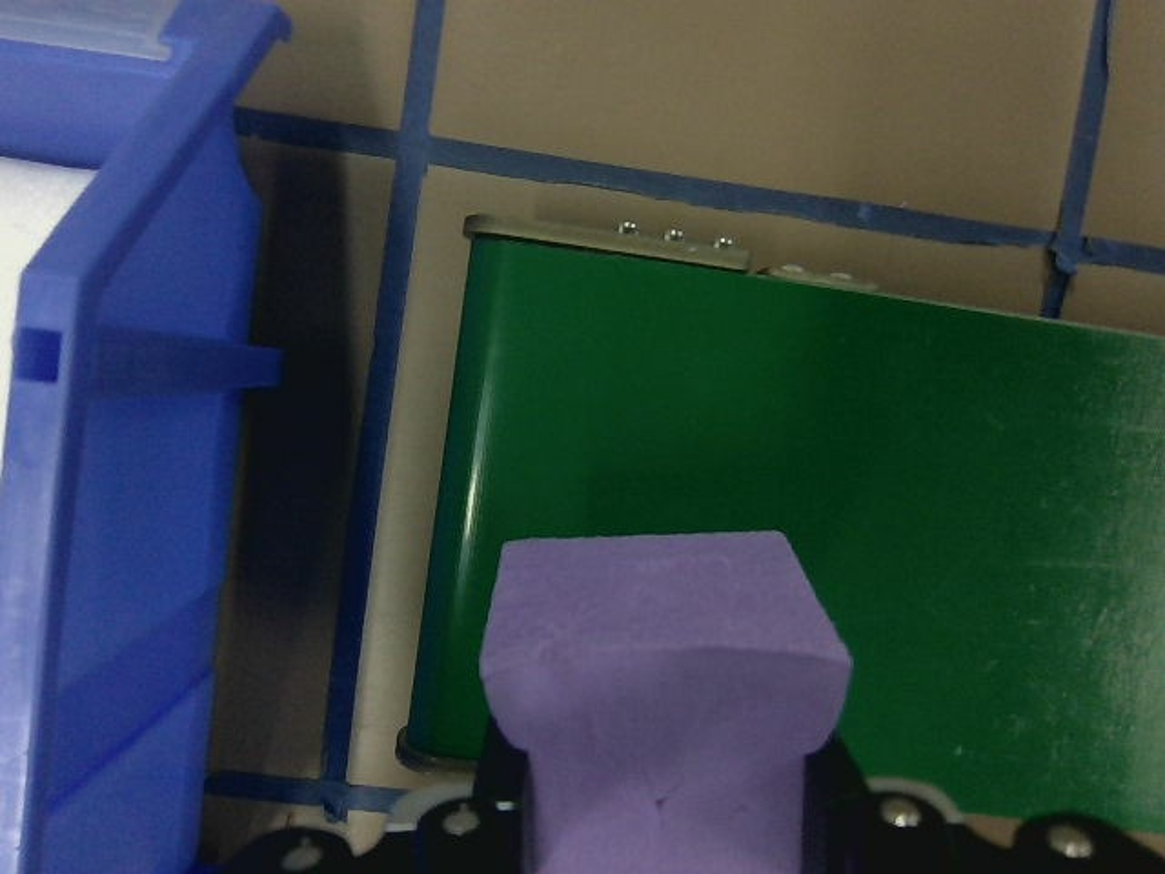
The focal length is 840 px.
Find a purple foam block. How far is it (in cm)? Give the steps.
Pixel: (665, 674)
Opposite edges: (490, 702), (841, 702)
Apparent size = 841 - 490 = 351 px
Real size ≈ 5.7 cm
Distance = focal length × real size / apparent size = 840 × 5.7 / 351 = 13.6 cm
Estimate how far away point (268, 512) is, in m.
0.306
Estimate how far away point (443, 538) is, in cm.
24.4
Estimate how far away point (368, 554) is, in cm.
30.8
